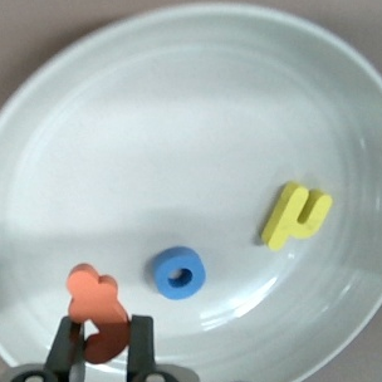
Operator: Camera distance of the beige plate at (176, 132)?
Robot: Looks like 20.9 cm.
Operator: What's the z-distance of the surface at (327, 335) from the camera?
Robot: About 25.6 cm from the camera.
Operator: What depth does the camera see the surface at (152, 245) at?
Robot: Maybe 22.8 cm.
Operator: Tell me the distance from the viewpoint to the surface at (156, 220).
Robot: Roughly 22.4 cm.
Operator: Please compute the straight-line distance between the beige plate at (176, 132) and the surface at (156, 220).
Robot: Estimated: 4.2 cm.
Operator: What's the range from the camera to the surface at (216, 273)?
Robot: Estimated at 24.3 cm.
